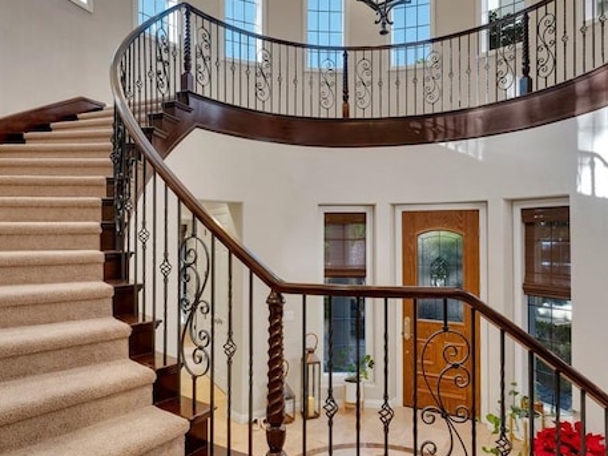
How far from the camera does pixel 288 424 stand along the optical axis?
4646 millimetres

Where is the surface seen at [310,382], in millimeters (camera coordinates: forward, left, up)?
(5201, -74, -1746)

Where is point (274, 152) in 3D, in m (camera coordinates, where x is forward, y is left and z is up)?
(5.12, 0.33, 0.85)

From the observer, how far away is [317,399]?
5.16 m

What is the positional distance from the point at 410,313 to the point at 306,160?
6.97 feet

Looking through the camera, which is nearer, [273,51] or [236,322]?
[236,322]

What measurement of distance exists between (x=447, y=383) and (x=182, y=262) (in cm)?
386

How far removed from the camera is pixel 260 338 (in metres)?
5.08

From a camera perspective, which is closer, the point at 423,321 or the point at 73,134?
the point at 73,134

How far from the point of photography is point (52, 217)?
9.07ft

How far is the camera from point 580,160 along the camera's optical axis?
12.7ft

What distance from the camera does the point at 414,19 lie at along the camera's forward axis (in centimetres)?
646

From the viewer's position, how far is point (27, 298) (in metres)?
1.99

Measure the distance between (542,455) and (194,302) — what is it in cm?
302

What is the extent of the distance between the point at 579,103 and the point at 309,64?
3795 millimetres

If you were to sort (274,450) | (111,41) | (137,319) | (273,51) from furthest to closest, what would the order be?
(273,51) → (111,41) → (137,319) → (274,450)

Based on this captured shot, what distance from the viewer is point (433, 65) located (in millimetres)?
5670

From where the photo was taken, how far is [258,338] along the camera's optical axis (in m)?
5.08

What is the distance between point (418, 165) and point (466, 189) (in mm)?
578

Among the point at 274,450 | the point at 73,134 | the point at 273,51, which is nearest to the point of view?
the point at 274,450

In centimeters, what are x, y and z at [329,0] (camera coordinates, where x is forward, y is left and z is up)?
(668, -37, 332)

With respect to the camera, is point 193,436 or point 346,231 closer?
point 193,436

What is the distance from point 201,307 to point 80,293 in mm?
619
